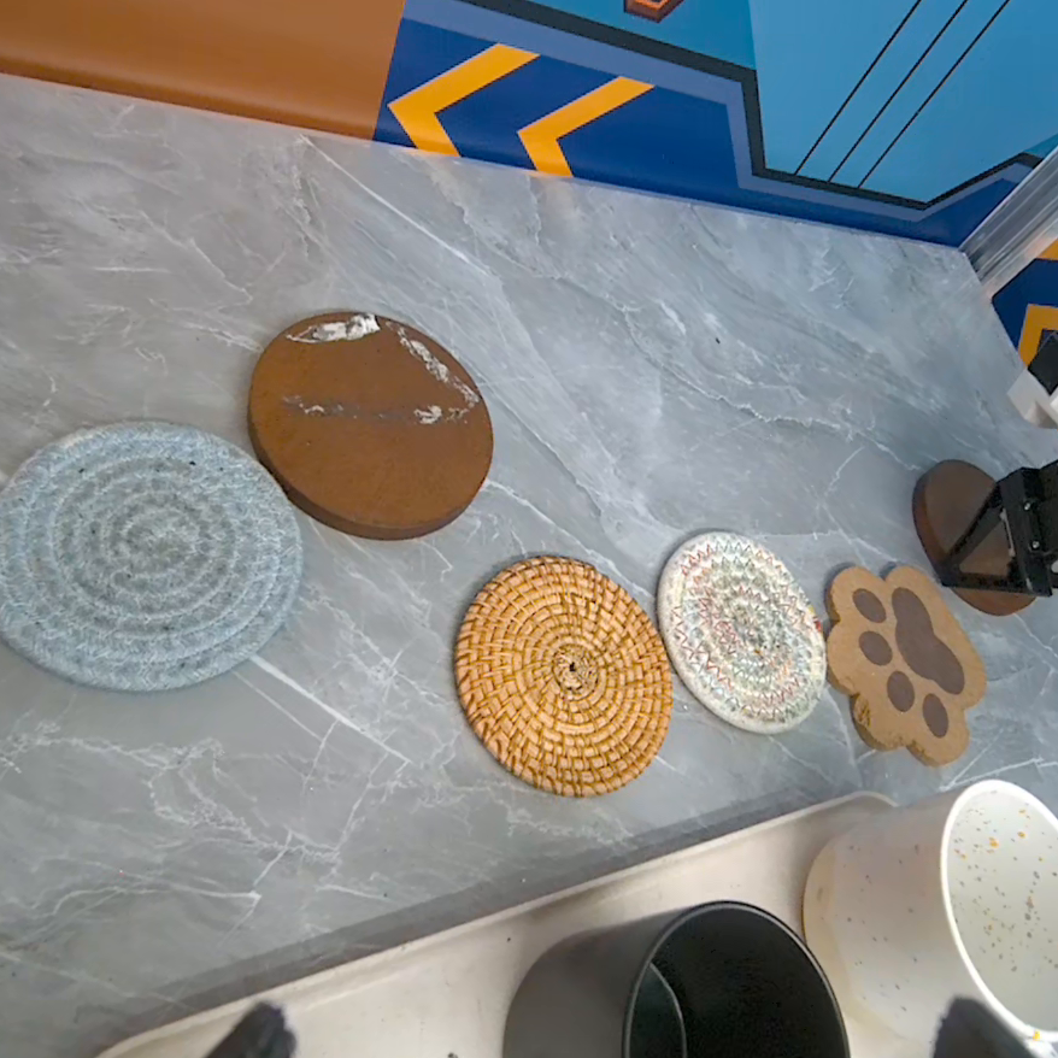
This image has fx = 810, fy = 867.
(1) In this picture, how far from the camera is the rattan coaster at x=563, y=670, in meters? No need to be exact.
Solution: 0.37 m
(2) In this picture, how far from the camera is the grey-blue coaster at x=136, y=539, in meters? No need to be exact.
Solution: 0.31 m
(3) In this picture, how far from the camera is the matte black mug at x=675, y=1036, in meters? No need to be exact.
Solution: 0.32 m
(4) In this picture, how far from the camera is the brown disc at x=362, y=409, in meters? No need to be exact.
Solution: 0.37 m
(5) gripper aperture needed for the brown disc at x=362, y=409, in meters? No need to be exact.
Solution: 0.11 m
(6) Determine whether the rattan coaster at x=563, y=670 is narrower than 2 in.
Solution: no
